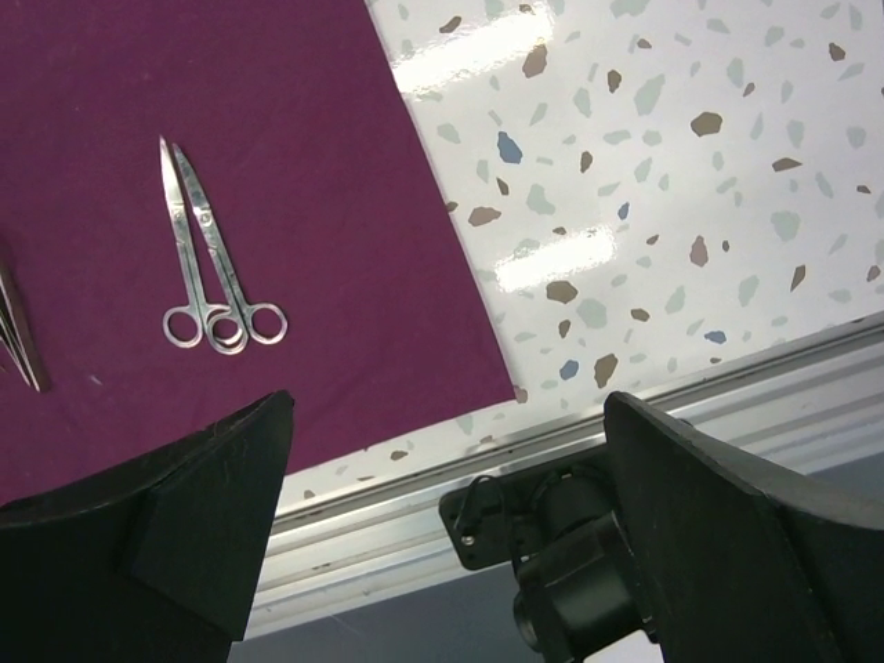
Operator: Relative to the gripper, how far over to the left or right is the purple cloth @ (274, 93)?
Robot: Left by 107 millimeters.
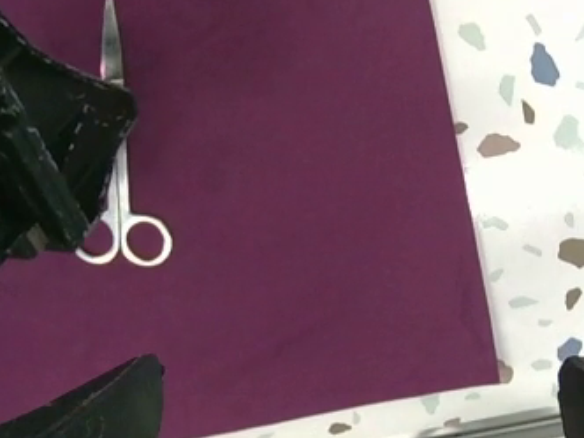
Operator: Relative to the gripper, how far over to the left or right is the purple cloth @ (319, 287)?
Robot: Left by 24 millimeters.
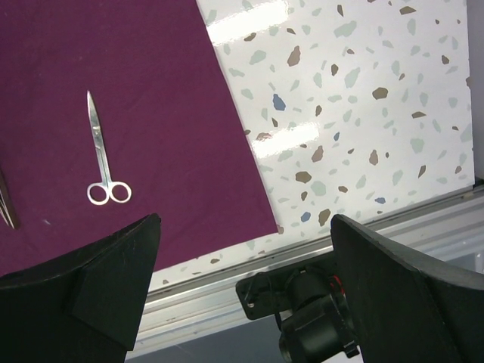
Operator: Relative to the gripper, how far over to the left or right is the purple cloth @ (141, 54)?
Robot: Left by 114 millimeters.
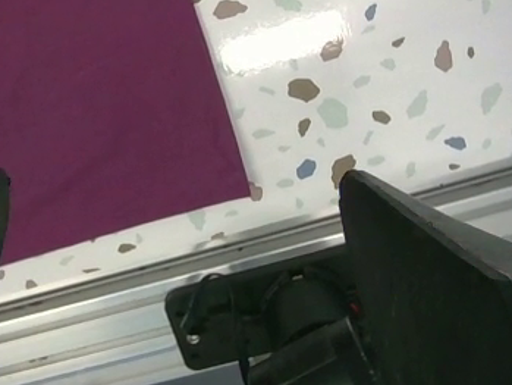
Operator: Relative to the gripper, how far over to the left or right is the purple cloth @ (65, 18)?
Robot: Left by 71 millimeters.
